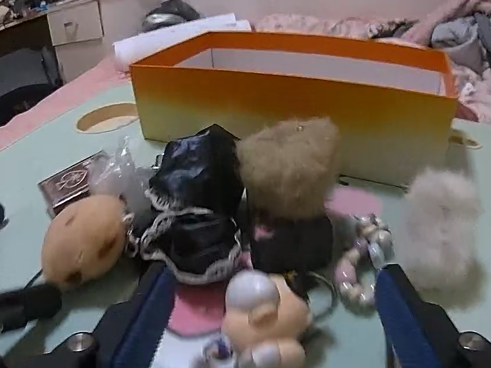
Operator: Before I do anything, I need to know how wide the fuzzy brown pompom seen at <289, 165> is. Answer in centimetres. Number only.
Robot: 4.3
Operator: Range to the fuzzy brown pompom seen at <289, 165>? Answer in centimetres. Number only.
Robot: 14.9
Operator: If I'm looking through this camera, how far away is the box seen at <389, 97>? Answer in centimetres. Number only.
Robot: 19.3
